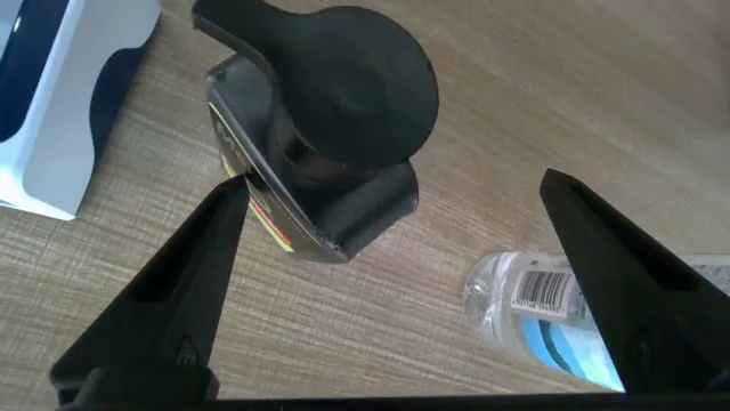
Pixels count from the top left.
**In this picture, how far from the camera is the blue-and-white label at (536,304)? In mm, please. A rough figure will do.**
175 mm.

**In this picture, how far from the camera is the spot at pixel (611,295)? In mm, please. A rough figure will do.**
87 mm.

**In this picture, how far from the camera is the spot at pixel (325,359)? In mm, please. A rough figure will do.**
188 mm.

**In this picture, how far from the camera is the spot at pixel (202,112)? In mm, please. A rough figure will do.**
183 mm.

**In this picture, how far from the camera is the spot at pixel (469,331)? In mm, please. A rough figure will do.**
217 mm.

